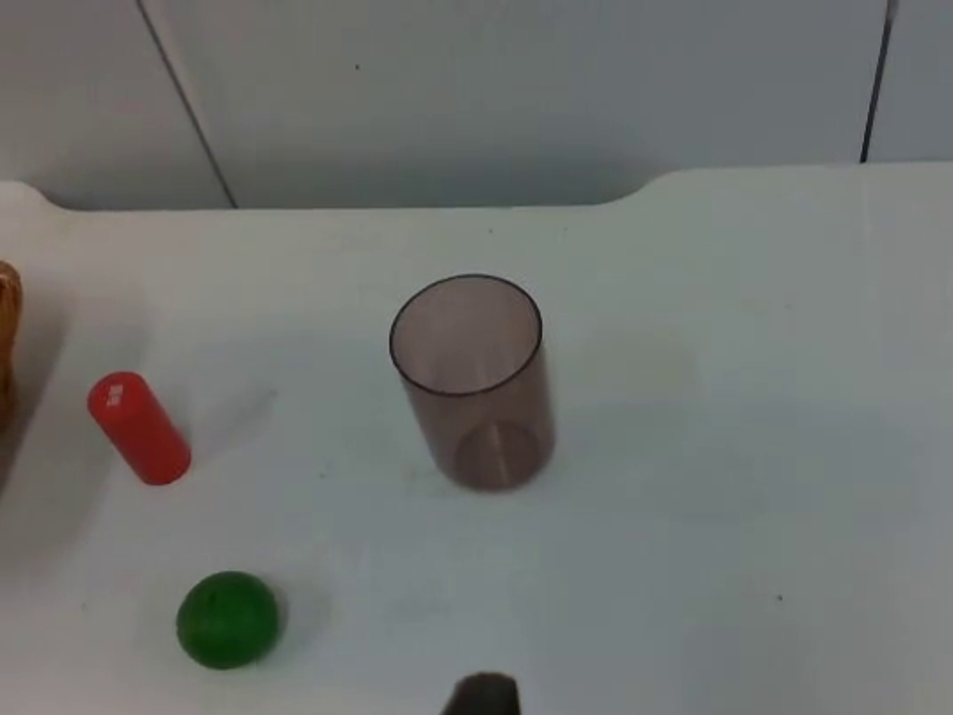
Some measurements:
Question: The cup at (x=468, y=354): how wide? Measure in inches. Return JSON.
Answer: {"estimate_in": 2.5}

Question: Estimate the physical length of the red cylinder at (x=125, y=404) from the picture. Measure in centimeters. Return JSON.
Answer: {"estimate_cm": 6.7}

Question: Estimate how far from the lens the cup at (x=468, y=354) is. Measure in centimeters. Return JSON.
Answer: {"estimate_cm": 53.9}

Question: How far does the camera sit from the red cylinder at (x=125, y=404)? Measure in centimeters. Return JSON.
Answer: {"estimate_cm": 53.0}

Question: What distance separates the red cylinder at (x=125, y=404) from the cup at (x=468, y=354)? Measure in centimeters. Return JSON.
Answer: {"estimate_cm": 16.7}

